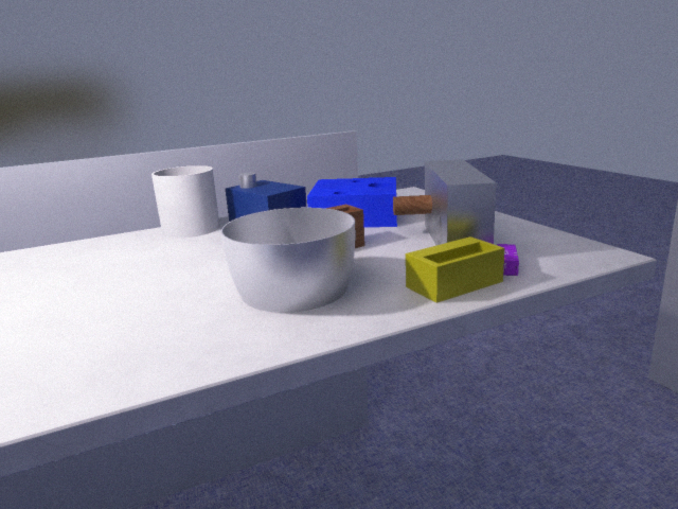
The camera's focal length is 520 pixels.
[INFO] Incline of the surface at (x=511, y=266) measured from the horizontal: 90 deg
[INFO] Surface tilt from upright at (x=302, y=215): 1 deg
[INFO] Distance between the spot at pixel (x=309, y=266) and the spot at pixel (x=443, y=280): 6.0 inches
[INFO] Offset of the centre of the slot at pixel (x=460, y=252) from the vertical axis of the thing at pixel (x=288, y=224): 8.0 inches
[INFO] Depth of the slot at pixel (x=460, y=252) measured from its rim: 0.5 inches
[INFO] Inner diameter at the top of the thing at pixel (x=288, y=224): 6.2 inches
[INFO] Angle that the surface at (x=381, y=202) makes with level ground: 90 deg
